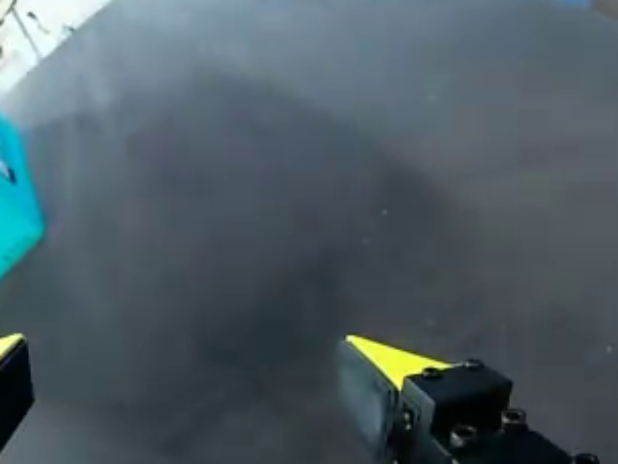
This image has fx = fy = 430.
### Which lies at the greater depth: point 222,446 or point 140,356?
point 140,356

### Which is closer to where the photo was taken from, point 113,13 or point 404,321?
point 404,321

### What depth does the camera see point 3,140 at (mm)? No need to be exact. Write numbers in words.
five hundred sixty-one millimetres

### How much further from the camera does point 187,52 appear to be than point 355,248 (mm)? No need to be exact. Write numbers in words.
two hundred fifty-four millimetres

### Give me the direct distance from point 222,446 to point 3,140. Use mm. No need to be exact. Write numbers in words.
five hundred ninety-five millimetres

